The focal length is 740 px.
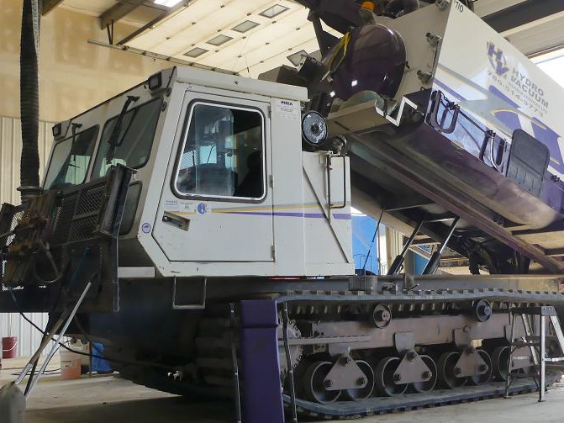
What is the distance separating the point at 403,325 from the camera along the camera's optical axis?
296 inches

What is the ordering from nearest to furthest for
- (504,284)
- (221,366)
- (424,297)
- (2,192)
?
(221,366), (424,297), (504,284), (2,192)

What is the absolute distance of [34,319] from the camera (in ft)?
51.3

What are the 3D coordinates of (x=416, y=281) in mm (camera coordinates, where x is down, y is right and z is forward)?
(702, 1351, 7503)

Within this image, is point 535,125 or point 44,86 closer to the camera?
point 535,125

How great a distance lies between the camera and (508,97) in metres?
8.11

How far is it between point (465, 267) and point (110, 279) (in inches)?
248

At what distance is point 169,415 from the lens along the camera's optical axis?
7399 millimetres

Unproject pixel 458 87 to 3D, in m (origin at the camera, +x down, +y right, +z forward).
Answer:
(-1.24, 1.76, 7.44)

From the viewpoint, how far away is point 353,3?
8.70 meters

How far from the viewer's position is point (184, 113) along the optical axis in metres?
5.94

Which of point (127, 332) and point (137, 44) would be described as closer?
point (127, 332)

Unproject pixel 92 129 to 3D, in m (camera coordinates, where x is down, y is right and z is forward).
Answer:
(-0.79, -1.85, 7.11)

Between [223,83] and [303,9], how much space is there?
9.73 metres

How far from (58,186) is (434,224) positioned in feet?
15.1

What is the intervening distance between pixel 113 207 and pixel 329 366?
2.73 meters

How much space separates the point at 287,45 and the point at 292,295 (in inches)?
464

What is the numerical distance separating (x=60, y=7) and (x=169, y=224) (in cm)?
1244

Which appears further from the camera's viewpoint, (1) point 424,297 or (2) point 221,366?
(1) point 424,297

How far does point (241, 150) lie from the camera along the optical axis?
245 inches

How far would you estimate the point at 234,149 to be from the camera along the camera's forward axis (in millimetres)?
6176

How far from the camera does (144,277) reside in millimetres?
5649

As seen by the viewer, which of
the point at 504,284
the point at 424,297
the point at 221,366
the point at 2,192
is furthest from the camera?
the point at 2,192
